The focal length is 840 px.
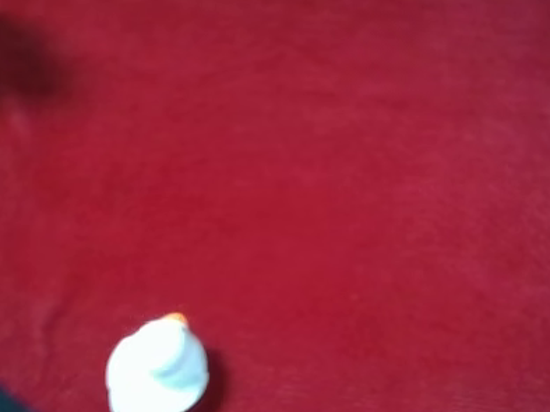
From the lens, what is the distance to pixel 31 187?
1.474 ft

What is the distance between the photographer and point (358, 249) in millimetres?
432

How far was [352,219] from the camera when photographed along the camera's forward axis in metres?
0.44

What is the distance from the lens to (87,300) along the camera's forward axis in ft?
1.39

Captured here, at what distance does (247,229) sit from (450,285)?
107 mm

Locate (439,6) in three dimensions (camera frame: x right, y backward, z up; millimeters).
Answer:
(92, -488, 112)

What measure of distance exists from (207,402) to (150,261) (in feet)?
0.26

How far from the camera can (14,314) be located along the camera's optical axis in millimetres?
424

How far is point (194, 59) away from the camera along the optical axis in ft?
1.56

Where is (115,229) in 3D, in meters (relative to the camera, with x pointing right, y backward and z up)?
(-0.084, -0.439, -0.012)

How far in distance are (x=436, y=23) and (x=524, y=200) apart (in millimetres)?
114

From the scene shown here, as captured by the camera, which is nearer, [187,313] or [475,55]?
[187,313]

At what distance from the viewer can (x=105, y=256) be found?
43.4 centimetres

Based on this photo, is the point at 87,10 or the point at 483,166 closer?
the point at 483,166

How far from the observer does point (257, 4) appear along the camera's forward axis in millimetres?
490

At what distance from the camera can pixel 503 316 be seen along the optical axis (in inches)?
16.46

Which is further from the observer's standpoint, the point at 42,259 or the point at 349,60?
the point at 349,60

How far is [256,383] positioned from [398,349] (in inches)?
2.83

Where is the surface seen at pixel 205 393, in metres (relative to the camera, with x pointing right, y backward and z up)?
(-0.034, -0.406, -0.091)

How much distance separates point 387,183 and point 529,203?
7.3 centimetres

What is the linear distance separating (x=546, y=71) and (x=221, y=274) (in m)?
0.21
